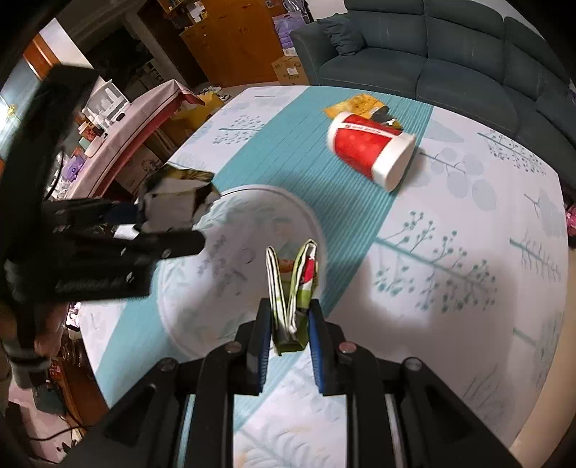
between point (227, 424) and point (176, 252) which is further from camera
1. point (227, 424)
2. point (176, 252)
-> 2.
Depth to point (454, 125), please.
1. 201 millimeters
2. 110 millimeters
-> 1.
Measured from the camera, is point (248, 85) farther than point (226, 373)?
1. No
2. Yes
-> 2.
Is the gap between the camera and point (436, 176) smaller than 80 millimeters?
1. Yes
2. No
-> 2.
